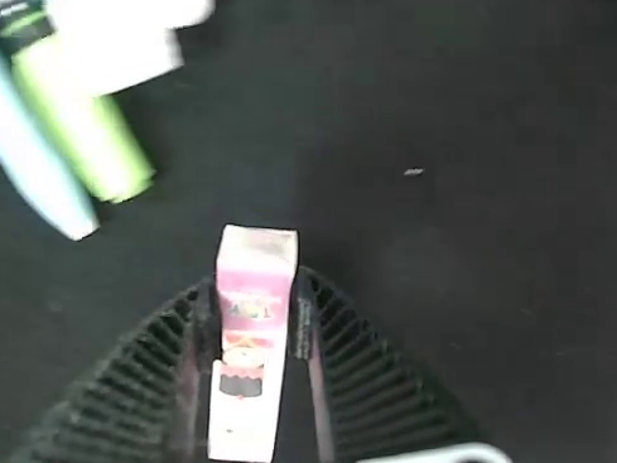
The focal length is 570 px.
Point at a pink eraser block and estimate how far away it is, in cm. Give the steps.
Location: (256, 265)
Endpoints: (223, 342), (285, 348)
Size in the image = √((285 − 223)² + (348 − 342)²) = 62 px
Physical size ≈ 1.4 cm
Depth = focal length × physical size / size in the image = 570 × 1.4 / 62 = 12.9 cm
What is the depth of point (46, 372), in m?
0.178
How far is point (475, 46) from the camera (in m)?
0.142
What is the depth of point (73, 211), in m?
0.154
